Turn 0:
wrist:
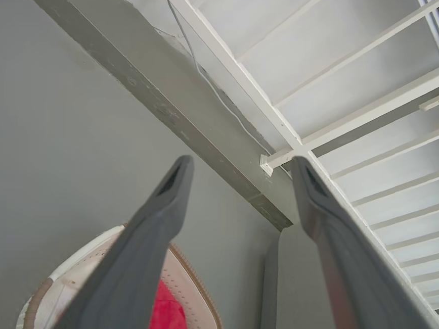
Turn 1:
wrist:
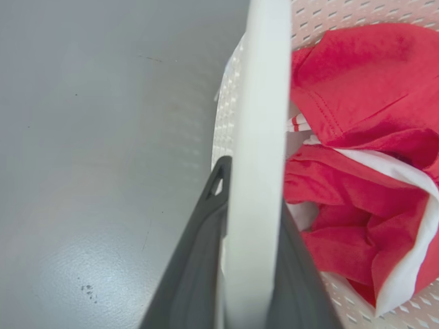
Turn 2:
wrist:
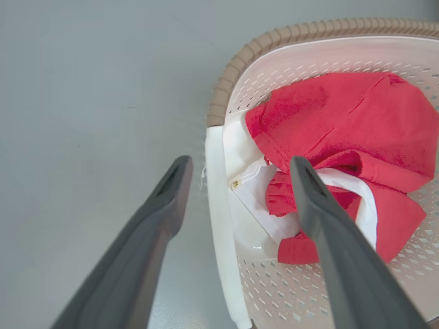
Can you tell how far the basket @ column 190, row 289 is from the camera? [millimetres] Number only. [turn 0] 458
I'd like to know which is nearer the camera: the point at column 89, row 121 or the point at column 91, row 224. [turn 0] point at column 91, row 224
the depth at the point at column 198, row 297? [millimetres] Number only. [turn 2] 275
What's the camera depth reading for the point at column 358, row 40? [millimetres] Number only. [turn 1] 148
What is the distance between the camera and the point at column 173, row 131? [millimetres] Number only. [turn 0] 765
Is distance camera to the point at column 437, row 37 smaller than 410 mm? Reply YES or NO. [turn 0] NO.
